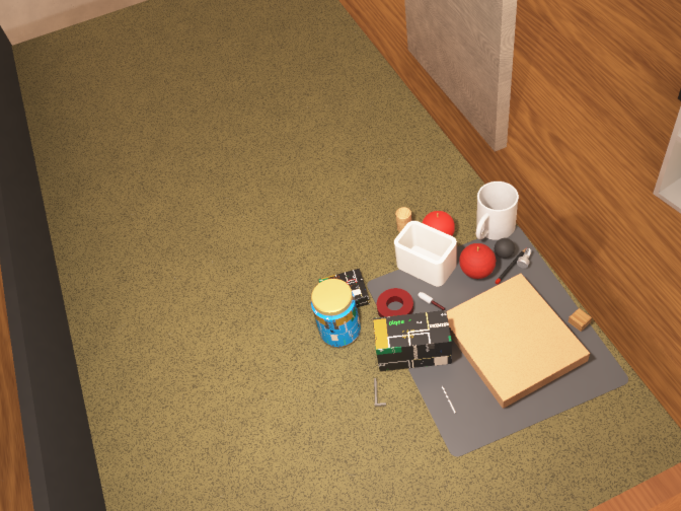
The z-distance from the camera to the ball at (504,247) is 1.33 meters.
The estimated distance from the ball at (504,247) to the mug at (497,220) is 0.06 meters.
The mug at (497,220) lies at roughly 1.34 meters from the camera.
